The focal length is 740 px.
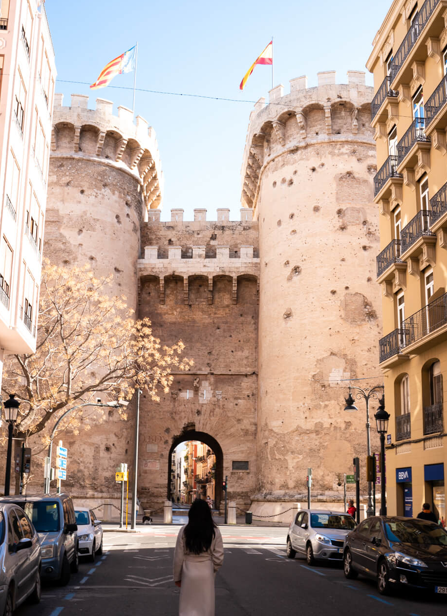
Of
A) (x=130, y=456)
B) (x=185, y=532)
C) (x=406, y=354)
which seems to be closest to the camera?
(x=185, y=532)

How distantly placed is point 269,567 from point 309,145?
30365 millimetres

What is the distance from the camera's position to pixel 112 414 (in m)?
41.4

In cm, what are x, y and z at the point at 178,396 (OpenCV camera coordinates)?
(-277, 548, 4513)

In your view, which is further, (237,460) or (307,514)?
(237,460)

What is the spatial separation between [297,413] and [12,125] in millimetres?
22254

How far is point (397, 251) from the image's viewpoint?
26.0 meters

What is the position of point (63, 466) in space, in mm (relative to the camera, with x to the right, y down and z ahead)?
(-6615, 6534, 30132)

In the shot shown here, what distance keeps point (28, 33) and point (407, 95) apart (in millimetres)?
13493

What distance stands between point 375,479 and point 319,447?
13.2 metres

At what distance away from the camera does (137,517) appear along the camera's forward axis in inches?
1663

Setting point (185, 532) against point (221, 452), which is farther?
point (221, 452)

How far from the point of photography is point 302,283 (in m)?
41.2

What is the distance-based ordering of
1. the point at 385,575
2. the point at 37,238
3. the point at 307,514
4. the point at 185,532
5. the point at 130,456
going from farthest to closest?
1. the point at 130,456
2. the point at 37,238
3. the point at 307,514
4. the point at 385,575
5. the point at 185,532

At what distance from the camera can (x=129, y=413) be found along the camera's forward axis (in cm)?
4350

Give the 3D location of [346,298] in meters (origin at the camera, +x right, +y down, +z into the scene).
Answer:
(6.78, -0.53, 40.60)

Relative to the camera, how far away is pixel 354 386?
1564 inches

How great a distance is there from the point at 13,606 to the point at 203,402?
36208 mm

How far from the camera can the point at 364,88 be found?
141 feet

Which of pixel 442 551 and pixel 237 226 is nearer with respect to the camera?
pixel 442 551

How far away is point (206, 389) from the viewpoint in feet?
148

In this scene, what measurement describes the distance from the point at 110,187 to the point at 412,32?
946 inches

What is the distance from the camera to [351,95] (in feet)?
140
